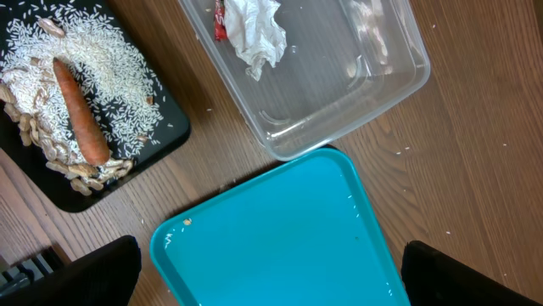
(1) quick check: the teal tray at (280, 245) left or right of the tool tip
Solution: right
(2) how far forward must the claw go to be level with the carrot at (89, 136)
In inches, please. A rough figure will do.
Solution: About 9 inches along the axis.
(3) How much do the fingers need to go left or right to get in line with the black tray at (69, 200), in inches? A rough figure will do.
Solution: 10 inches left, approximately.
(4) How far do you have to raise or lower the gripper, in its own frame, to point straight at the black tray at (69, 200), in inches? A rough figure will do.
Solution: Go 5 inches down.
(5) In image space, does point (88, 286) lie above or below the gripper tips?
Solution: Point (88, 286) appears below the gripper tips in the image.
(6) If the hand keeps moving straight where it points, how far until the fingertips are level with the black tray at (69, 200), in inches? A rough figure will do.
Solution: 8 inches from the fingertips.
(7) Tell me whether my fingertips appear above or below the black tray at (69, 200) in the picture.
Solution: The fingertips appear below the black tray at (69, 200) in the picture.
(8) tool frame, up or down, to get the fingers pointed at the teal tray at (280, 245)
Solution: Move the gripper down.
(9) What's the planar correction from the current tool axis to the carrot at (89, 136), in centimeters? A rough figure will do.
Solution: You'd move 21 centimeters left and 5 centimeters down.
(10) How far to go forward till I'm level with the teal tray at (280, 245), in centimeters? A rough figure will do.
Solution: 23 centimeters forward.
